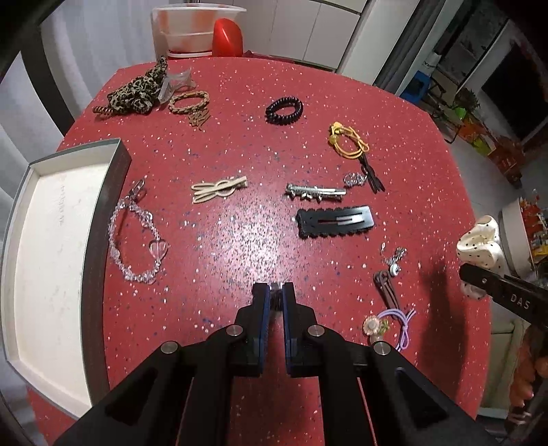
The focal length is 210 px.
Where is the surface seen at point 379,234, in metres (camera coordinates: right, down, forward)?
(0.114, 0.001, 0.214)

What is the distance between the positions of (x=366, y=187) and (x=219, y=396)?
24.8 centimetres

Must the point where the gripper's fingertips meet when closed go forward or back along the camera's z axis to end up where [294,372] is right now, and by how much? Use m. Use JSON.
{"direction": "back", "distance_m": 0.066}

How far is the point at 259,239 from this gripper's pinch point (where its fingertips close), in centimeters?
6.8

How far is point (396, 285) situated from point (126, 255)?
0.904 feet

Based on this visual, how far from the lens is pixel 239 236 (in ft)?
0.614

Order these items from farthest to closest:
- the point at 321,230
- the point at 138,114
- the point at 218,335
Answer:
the point at 138,114
the point at 321,230
the point at 218,335

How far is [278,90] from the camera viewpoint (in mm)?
277

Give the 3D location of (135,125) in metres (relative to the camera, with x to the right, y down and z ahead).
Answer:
(-0.192, -0.148, 0.213)

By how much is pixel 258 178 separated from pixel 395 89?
5.312 ft

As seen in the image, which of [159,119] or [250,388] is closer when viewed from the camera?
[250,388]

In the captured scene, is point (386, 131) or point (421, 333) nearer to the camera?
point (421, 333)

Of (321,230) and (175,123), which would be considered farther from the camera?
(175,123)

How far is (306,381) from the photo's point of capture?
0.500 feet

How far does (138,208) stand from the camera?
0.171 m

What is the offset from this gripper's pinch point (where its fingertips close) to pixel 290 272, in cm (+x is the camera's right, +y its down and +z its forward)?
(1.3, -0.1, 5.4)

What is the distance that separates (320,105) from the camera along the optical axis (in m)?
0.278

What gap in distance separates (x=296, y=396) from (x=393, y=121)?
43.6 cm

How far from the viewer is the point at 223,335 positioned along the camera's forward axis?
7.0cm

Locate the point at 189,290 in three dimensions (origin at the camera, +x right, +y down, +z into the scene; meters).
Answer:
(-0.073, 0.048, 0.164)

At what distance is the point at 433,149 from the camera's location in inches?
12.35

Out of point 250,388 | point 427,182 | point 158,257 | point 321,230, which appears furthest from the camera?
point 427,182

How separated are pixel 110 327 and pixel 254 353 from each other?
166 millimetres

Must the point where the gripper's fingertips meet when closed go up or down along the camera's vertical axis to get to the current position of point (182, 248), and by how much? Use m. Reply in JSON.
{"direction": "up", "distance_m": 0.022}

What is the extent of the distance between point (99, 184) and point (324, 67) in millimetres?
1847

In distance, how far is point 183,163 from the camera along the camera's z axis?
203 millimetres

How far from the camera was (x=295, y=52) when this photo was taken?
116.7 cm
